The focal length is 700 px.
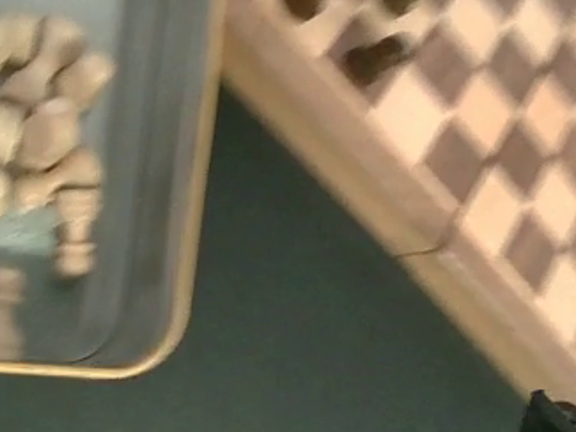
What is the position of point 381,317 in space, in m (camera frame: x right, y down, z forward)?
(0.039, 0.043, 0.299)

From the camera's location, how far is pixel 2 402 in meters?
0.215

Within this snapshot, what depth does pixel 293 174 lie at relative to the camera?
283 mm

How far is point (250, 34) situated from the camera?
0.251 metres

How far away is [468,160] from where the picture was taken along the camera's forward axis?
301mm

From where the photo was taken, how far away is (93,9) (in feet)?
0.795

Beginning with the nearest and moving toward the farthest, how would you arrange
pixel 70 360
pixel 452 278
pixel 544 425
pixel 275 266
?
pixel 544 425 → pixel 70 360 → pixel 275 266 → pixel 452 278

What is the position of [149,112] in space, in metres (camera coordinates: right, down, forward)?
(-0.050, -0.037, 0.246)

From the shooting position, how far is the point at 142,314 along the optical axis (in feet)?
0.693

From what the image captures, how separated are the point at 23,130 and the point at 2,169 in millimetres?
14

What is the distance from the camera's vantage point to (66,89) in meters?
0.222

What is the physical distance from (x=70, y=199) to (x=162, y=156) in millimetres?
32

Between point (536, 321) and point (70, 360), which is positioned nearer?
point (70, 360)

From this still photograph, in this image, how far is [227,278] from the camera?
26.2 centimetres

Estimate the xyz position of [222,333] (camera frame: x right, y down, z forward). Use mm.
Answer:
(-25, 44, 259)

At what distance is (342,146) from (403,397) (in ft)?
0.366

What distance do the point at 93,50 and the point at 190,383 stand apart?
0.124 m

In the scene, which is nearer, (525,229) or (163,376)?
(163,376)

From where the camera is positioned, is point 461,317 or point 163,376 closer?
point 163,376

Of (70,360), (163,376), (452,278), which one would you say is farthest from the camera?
(452,278)

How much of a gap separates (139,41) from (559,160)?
0.664ft

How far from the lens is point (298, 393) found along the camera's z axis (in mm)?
273

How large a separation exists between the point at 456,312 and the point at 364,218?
0.061m
